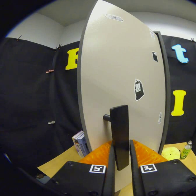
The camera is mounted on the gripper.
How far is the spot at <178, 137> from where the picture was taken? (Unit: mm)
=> The depth is 254 mm.
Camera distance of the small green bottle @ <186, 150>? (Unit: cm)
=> Maybe 12.3 cm.
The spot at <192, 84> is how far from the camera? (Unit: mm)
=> Around 220 mm.
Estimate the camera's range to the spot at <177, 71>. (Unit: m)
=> The depth is 0.245 m.
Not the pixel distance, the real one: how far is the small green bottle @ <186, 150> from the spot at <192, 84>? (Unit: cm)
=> About 27.6 cm, straight-line.
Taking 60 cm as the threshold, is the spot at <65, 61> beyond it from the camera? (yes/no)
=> No
